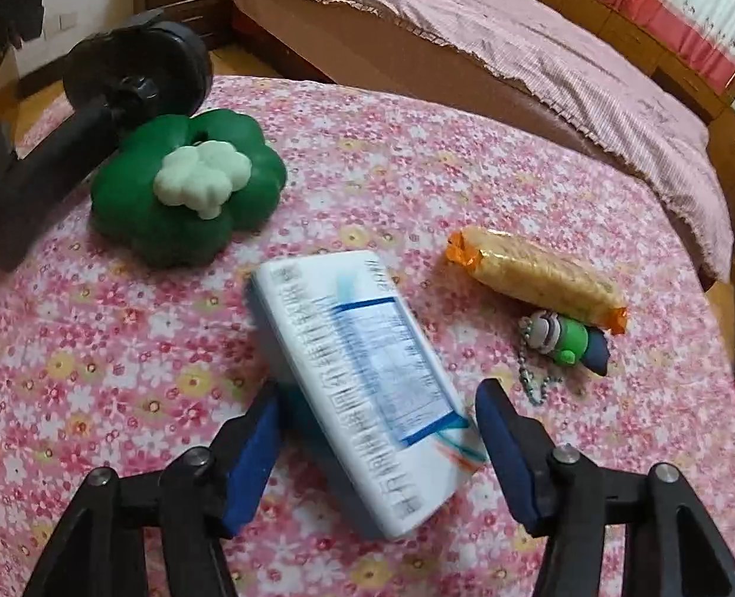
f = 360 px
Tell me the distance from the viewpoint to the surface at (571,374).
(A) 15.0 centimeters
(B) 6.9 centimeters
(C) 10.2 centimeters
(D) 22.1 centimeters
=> A
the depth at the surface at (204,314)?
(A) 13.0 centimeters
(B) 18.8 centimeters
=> A
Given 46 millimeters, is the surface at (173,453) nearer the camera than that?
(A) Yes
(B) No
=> B
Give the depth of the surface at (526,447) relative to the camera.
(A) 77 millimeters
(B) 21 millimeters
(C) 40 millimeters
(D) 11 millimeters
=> A
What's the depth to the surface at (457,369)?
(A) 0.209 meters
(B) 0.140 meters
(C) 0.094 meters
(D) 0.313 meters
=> B
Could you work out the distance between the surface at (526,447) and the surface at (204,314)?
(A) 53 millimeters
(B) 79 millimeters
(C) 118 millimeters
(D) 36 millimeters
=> C
